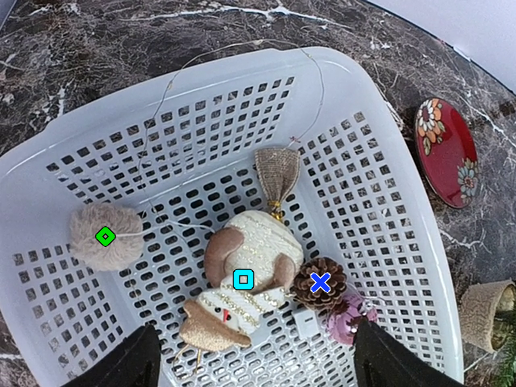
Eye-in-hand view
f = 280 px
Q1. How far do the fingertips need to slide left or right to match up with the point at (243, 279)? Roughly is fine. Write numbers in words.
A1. left: one centimetre

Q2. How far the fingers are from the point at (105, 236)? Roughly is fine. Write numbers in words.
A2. thirteen centimetres

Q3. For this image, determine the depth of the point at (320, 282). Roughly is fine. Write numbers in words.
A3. twenty-one centimetres

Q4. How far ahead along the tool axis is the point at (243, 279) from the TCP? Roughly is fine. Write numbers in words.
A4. ten centimetres

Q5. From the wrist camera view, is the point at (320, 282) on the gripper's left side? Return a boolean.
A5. false

